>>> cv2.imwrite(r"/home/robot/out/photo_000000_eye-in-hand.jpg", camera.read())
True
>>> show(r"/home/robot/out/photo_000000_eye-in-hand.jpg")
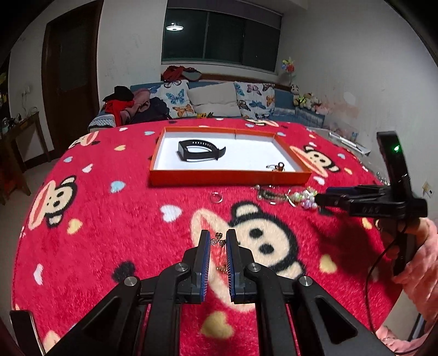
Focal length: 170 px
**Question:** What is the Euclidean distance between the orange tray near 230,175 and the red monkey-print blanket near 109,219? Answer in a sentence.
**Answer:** From the orange tray near 230,175 to the red monkey-print blanket near 109,219 it is 19.9 cm.

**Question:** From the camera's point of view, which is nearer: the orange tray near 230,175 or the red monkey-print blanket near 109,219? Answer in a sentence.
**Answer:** In the depth comparison of the orange tray near 230,175 and the red monkey-print blanket near 109,219, the closer one is the red monkey-print blanket.

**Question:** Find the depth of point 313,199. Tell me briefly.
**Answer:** The range from the camera to point 313,199 is 26.6 cm.

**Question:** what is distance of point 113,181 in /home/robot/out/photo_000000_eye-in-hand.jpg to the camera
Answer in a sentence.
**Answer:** Looking through the camera, point 113,181 in /home/robot/out/photo_000000_eye-in-hand.jpg is about 26.3 cm away.

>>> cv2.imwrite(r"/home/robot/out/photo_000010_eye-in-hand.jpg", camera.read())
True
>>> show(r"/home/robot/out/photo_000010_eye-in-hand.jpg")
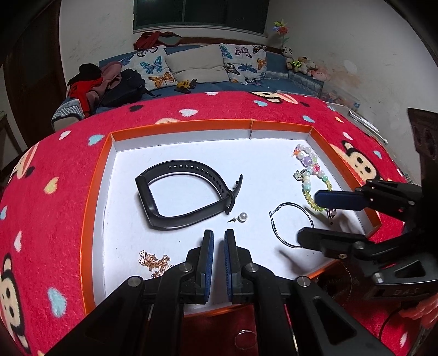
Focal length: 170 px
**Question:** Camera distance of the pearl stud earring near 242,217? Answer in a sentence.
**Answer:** The distance between the lens and the pearl stud earring near 242,217 is 15.3 cm.

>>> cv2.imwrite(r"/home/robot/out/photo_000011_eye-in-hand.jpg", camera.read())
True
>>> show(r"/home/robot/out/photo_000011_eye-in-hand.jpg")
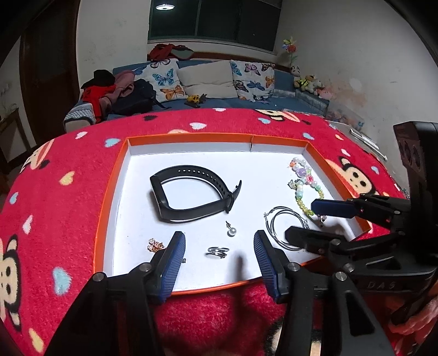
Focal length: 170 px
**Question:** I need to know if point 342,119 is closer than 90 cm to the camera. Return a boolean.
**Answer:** False

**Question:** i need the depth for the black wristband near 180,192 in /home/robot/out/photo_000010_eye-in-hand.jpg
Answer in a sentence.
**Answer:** The black wristband near 180,192 in /home/robot/out/photo_000010_eye-in-hand.jpg has a depth from the camera of 16.1 cm.

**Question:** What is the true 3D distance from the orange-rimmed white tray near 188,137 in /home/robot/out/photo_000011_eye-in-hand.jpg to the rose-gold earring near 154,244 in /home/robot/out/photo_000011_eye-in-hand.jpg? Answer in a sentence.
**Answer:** Going straight from the orange-rimmed white tray near 188,137 in /home/robot/out/photo_000011_eye-in-hand.jpg to the rose-gold earring near 154,244 in /home/robot/out/photo_000011_eye-in-hand.jpg covers 14.9 cm.

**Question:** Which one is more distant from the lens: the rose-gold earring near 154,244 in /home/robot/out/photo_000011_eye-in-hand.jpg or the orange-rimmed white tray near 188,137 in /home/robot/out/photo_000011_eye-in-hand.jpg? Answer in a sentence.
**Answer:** From the camera's viewpoint, the farther of the rose-gold earring near 154,244 in /home/robot/out/photo_000011_eye-in-hand.jpg and the orange-rimmed white tray near 188,137 in /home/robot/out/photo_000011_eye-in-hand.jpg is the orange-rimmed white tray.

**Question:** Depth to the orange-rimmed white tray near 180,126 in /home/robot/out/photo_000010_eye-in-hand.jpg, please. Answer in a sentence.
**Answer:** The orange-rimmed white tray near 180,126 in /home/robot/out/photo_000010_eye-in-hand.jpg lies at roughly 19.0 cm from the camera.

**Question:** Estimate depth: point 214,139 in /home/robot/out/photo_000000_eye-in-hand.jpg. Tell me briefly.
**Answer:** The camera is separated from point 214,139 in /home/robot/out/photo_000000_eye-in-hand.jpg by 41.7 cm.

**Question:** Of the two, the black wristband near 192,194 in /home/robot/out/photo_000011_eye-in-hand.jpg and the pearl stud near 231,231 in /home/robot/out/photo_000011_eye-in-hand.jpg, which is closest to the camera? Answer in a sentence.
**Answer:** Of the pearl stud near 231,231 in /home/robot/out/photo_000011_eye-in-hand.jpg and the black wristband near 192,194 in /home/robot/out/photo_000011_eye-in-hand.jpg, the one nearer the lens is the pearl stud.

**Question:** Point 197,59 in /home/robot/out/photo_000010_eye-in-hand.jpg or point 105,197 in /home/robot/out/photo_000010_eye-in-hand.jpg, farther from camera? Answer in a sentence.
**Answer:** Of point 197,59 in /home/robot/out/photo_000010_eye-in-hand.jpg and point 105,197 in /home/robot/out/photo_000010_eye-in-hand.jpg, the camera is farther from point 197,59 in /home/robot/out/photo_000010_eye-in-hand.jpg.

